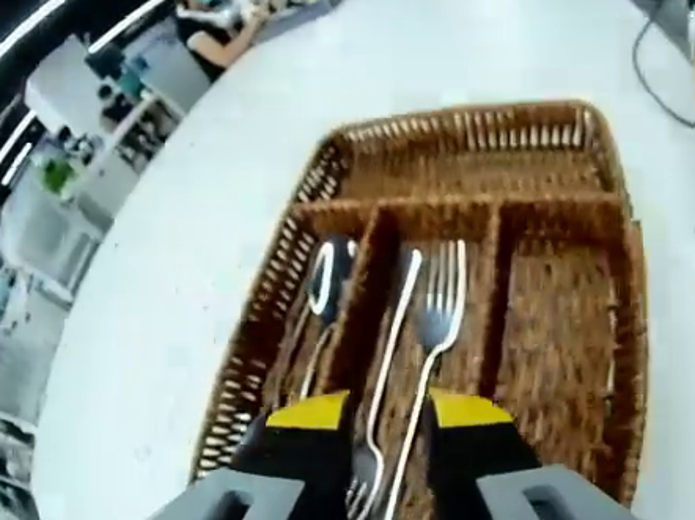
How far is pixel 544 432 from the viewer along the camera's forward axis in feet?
0.467

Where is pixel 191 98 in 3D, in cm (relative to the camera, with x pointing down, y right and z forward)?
(-71.2, -71.3, 124.3)

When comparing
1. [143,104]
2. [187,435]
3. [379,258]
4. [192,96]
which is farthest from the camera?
[143,104]

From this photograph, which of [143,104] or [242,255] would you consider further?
[143,104]

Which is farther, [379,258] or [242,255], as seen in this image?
[242,255]

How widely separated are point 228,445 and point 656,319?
305mm

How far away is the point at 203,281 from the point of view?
0.361 m

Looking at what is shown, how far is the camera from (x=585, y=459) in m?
0.122

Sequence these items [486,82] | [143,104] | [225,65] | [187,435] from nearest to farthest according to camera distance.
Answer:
[187,435] < [486,82] < [225,65] < [143,104]

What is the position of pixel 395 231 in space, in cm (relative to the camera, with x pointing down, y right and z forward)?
(-2.1, 3.5, 24.3)

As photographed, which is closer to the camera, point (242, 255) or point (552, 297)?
point (552, 297)

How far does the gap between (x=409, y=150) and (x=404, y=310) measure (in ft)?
0.503

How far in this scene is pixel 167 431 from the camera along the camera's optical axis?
272 mm

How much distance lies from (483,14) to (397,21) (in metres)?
0.190

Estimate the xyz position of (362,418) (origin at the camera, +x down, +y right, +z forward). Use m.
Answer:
(0.101, 0.008, 0.194)

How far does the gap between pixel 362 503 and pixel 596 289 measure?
0.196 meters

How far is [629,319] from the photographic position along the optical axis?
0.401 ft

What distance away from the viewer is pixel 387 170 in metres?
0.300

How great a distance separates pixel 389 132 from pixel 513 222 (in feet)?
0.485

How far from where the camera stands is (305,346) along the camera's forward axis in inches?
9.60

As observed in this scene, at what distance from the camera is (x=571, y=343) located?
15.9 cm

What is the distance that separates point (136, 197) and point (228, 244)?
20.64 inches

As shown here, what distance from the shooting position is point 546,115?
0.207 m
